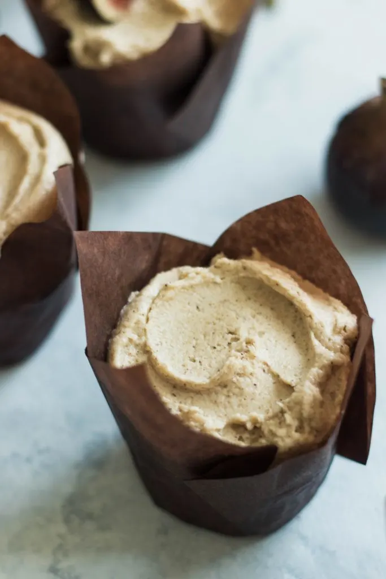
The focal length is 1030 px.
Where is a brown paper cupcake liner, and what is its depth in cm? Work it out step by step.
Location: (186, 451)
Opposite edges: (193, 242), (256, 532)
Size in the image = √((256 − 193)² + (532 − 242)²) = 297 px
Actual size ≈ 8.0 cm
Depth = focal length × actual size / size in the image = 1030 × 8.0 / 297 = 27.7 cm
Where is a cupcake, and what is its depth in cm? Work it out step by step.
Location: (231, 363)
Opposite edges: (180, 238), (291, 516)
Size in the image = √((291 − 180)² + (516 − 238)²) = 299 px
Actual size ≈ 8.1 cm
Depth = focal length × actual size / size in the image = 1030 × 8.1 / 299 = 27.9 cm
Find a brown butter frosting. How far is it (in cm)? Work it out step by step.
Location: (241, 351)
Opposite edges: (122, 311), (345, 385)
Size in the image = √((345 − 122)² + (385 − 311)²) = 235 px
Actual size ≈ 6.4 cm
Depth = focal length × actual size / size in the image = 1030 × 6.4 / 235 = 28.1 cm
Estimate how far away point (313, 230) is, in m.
0.287
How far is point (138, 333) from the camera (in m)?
0.283
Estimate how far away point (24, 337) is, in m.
0.330
